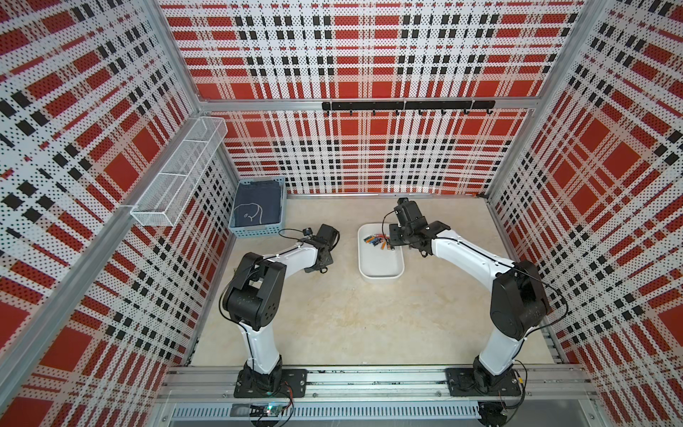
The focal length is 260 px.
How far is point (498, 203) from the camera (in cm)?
122.9
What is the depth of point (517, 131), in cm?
102.3
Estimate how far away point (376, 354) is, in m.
0.812
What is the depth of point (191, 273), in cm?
88.8
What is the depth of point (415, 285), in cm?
96.3
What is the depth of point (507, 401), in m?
0.721
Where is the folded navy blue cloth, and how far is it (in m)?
(257, 204), 1.095 m
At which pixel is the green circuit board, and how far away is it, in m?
(274, 411), 0.699 m
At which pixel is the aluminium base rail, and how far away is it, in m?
(413, 398), 0.733 m
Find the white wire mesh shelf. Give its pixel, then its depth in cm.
(165, 199), 70.3 cm
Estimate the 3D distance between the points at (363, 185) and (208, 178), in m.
0.662
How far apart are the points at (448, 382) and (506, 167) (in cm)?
87.0
